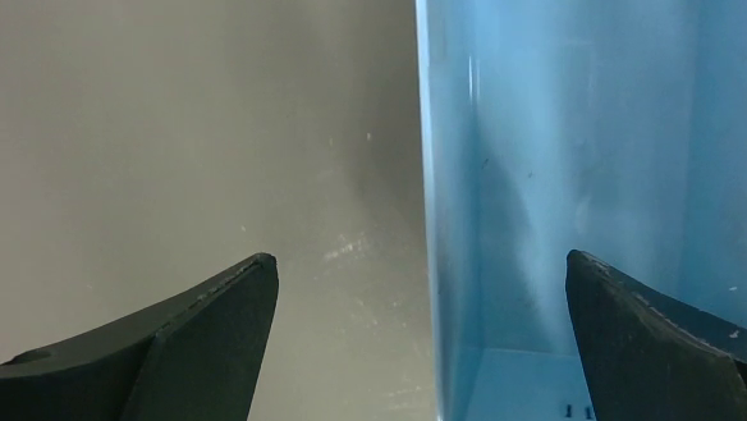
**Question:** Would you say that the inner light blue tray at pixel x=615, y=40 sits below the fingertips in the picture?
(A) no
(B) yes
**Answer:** (A) no

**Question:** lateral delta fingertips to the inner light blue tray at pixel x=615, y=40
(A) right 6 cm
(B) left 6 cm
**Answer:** (A) right 6 cm

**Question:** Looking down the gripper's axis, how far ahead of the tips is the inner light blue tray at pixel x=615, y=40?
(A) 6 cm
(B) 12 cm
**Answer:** (A) 6 cm

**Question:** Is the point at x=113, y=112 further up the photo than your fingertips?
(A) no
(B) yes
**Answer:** (B) yes

